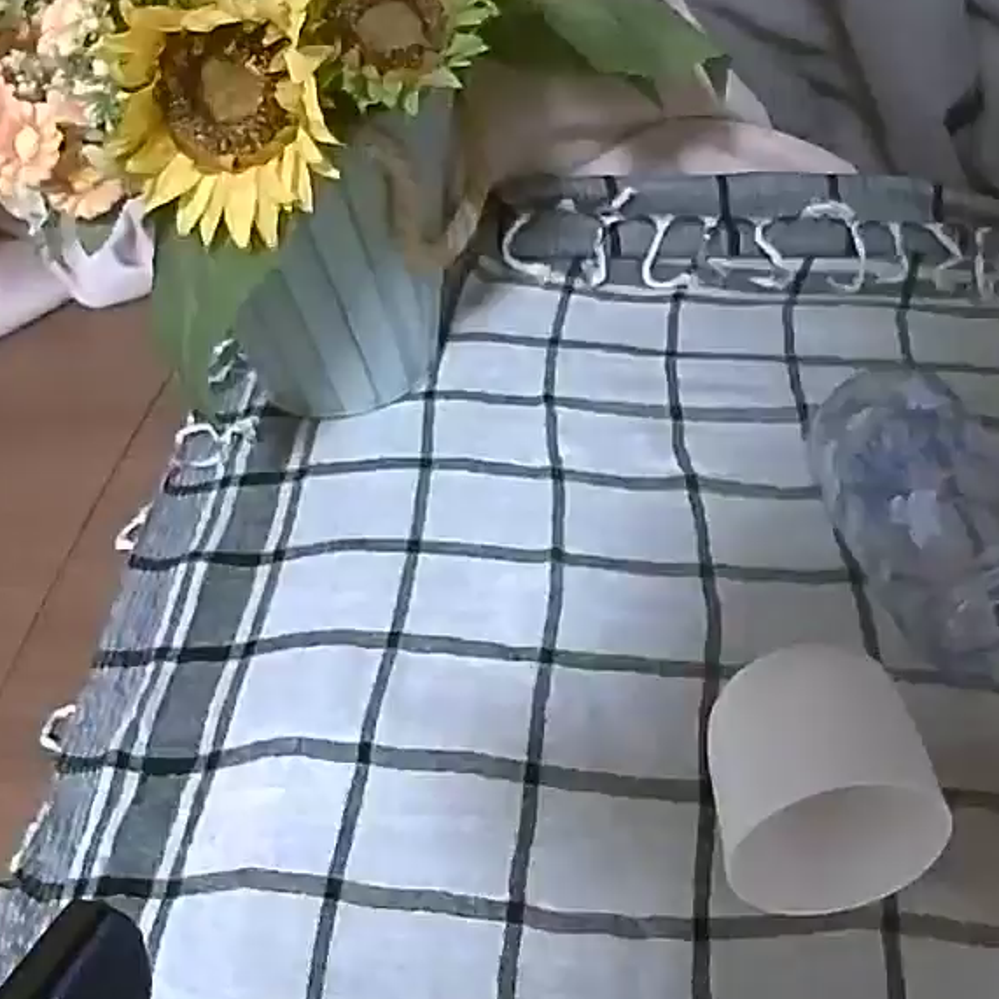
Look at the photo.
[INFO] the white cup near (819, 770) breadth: 63 mm.
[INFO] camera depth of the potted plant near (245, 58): 315 mm.
